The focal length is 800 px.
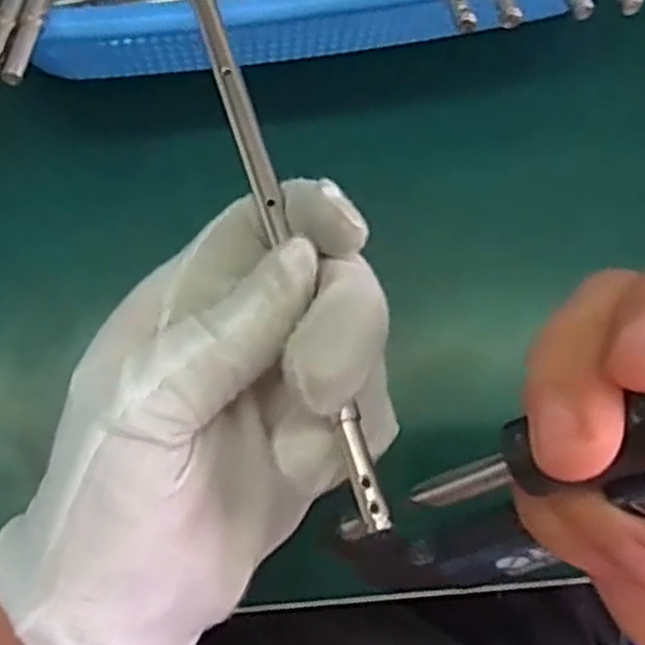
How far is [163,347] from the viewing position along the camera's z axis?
7.33 inches

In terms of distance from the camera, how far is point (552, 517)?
0.609ft

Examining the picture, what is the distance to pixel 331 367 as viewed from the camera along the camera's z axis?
0.584 feet

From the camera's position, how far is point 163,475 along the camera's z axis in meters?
0.181

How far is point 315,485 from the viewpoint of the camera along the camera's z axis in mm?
190

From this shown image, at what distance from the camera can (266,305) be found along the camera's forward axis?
18.9 cm

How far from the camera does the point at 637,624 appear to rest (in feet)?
0.664
